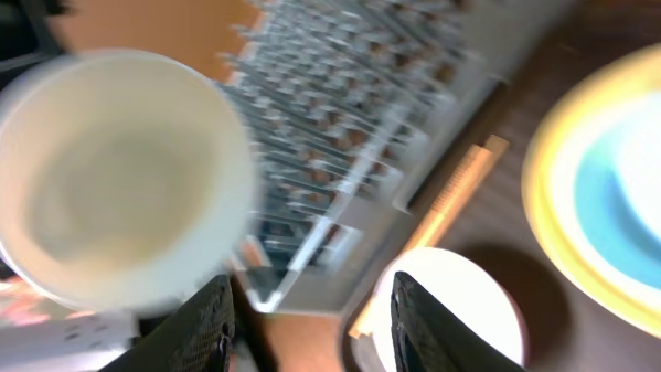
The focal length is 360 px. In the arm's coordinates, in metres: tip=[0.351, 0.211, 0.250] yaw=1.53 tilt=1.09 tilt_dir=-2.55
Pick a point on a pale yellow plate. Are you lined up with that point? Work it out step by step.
Pale yellow plate: pixel (628, 80)
Where the gripper would land, going straight down: (579, 308)
Error right in the image ≈ 0.067 m
Error up in the image ≈ 0.151 m
Image right, in the arm's axes = (cos(yaw), sin(yaw)) = (cos(1.53), sin(1.53)) = (0.041, 0.999)
Image up, in the arm's axes = (-sin(yaw), cos(yaw)) = (-0.999, 0.041)
Move = error right · image right + error up · image up = 0.067 · (0.041, 0.999) + 0.151 · (-0.999, 0.041) = (-0.148, 0.073) m
New position = tip + move = (0.351, 0.211) + (-0.148, 0.073) = (0.203, 0.284) m
Distance to move = √((-0.148)² + 0.073²) = 0.165 m
Lined up (within 0.02 m)? 0.165 ≥ 0.02, so no
